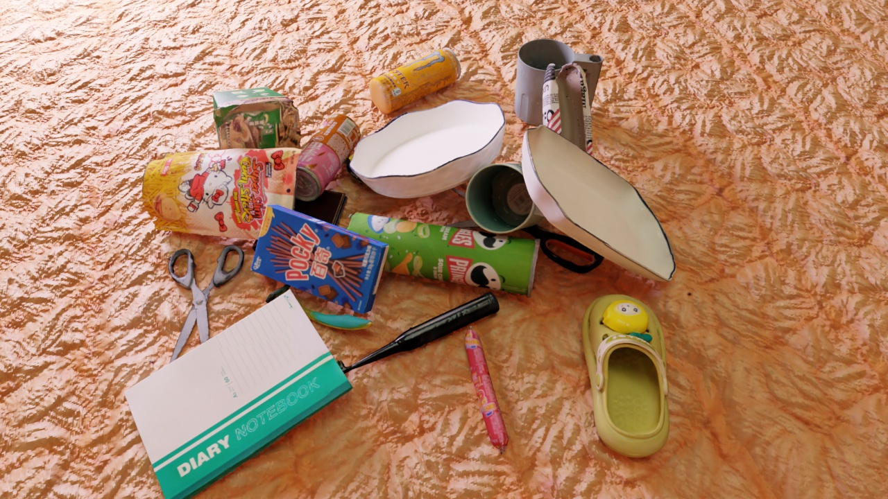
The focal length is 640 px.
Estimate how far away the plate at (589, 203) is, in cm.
75.2
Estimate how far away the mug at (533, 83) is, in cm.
96.6
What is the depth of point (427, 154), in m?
0.793
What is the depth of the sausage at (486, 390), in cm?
69.0
